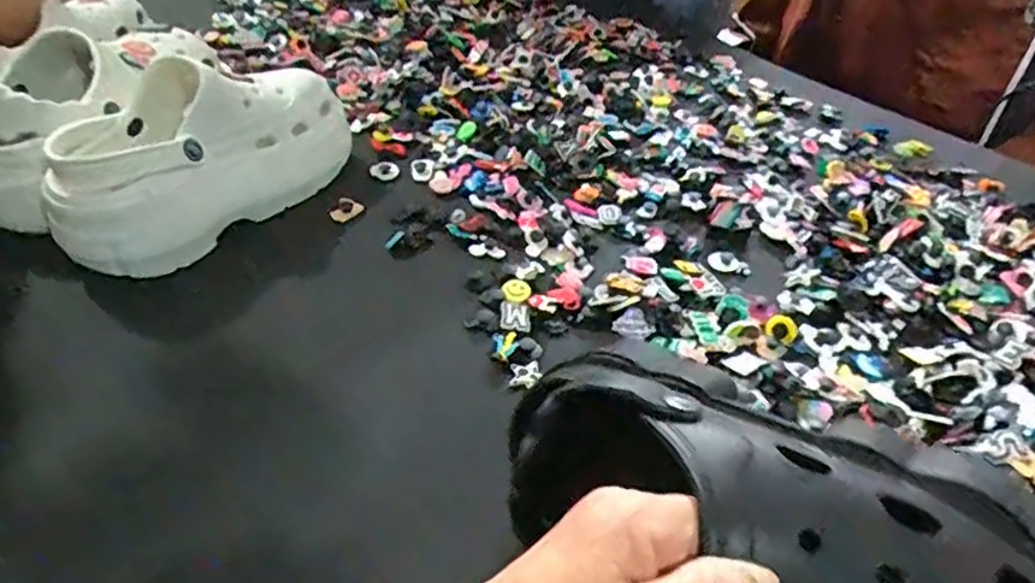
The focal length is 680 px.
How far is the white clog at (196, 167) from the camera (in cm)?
52.3
